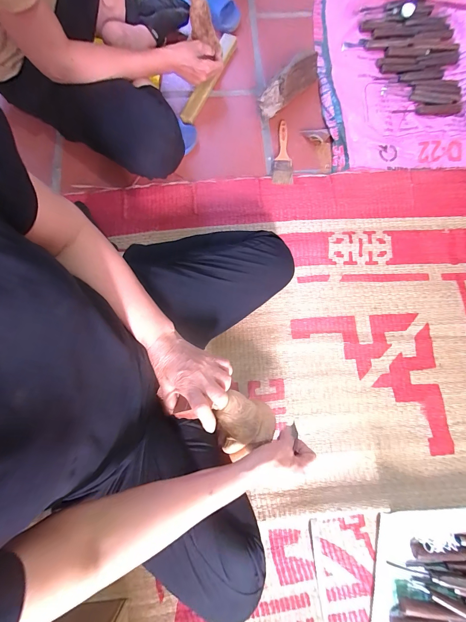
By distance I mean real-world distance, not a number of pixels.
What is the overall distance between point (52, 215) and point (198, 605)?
1.794ft

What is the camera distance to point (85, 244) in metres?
0.340

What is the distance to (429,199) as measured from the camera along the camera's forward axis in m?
0.648

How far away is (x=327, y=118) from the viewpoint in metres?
0.684

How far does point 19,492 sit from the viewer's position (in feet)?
0.600

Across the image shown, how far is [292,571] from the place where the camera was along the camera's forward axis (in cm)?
51.1

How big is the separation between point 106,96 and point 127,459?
65.9cm

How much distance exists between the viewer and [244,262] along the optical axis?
492mm

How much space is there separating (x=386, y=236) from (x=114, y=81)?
2.131ft

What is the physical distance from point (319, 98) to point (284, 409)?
758 millimetres

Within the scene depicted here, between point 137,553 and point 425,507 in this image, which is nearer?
point 137,553

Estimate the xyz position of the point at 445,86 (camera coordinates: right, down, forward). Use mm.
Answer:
(540, -569, 708)

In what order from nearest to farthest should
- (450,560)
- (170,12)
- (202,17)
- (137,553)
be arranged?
(137,553)
(450,560)
(202,17)
(170,12)

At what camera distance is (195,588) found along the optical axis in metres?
0.393

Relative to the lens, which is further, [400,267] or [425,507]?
[400,267]

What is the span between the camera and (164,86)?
0.699 meters

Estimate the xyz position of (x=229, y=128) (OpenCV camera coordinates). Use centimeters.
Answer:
(-0.8, -45.9, 70.4)

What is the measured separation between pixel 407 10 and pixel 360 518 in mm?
1227

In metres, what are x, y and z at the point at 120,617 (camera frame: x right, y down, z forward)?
(-0.188, 0.515, 0.470)

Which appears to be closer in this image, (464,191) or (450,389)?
(450,389)

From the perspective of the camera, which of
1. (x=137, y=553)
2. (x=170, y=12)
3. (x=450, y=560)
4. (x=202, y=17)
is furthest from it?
(x=170, y=12)

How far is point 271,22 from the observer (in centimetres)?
75.9

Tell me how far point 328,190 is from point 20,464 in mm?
713
